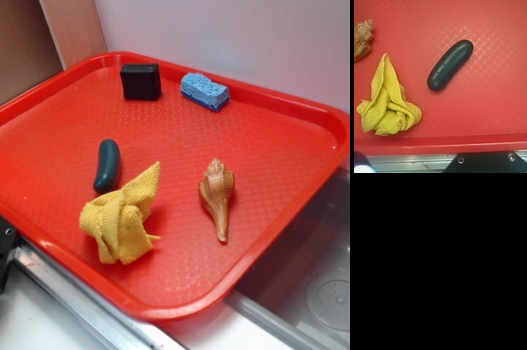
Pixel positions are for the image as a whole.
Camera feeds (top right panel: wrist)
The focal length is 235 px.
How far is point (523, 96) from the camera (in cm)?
29.1
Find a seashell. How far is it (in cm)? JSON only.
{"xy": [355, 47], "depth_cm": 28.0}
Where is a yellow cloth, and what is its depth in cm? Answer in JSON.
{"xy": [386, 99], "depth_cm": 26.4}
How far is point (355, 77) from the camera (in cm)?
29.0
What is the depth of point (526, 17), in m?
0.300
